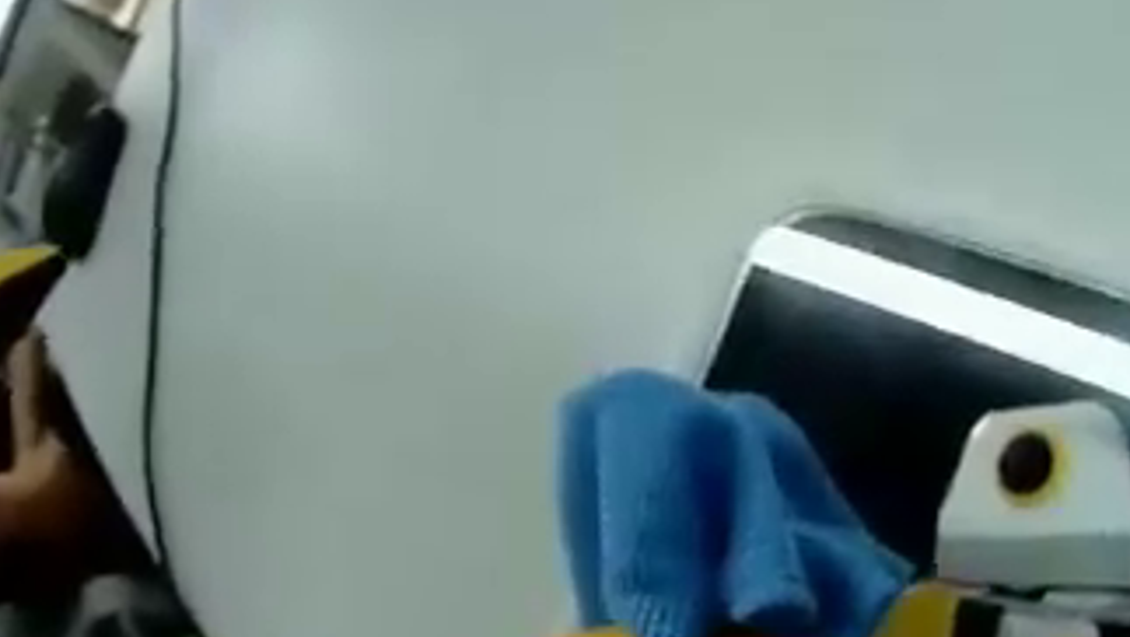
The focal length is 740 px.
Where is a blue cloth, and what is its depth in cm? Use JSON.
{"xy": [708, 519], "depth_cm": 11.0}
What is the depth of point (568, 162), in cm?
17.9
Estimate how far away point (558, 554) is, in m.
0.16
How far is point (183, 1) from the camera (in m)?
0.37
